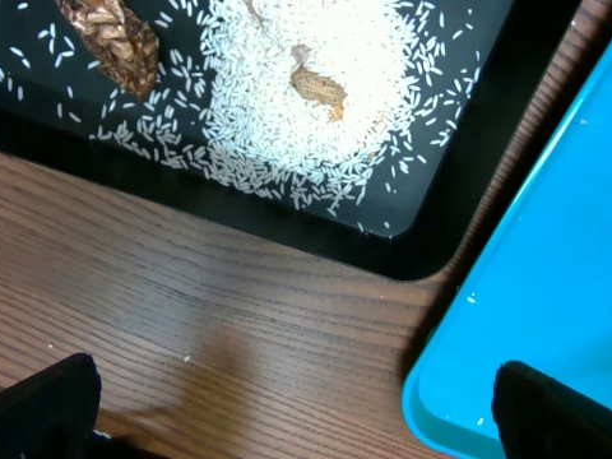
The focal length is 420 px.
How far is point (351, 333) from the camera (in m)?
0.264
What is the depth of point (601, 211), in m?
0.241
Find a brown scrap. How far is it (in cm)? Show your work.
Position in the image: (116, 36)
Edge pixels: (93, 54), (140, 22)
Size in the image = √((140 − 93)² + (54 − 22)²) = 57 px
True size ≈ 2.6 cm
Distance from the camera = focal length × true size / size in the image = 420 × 2.6 / 57 = 19.2 cm
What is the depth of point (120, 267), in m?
0.245
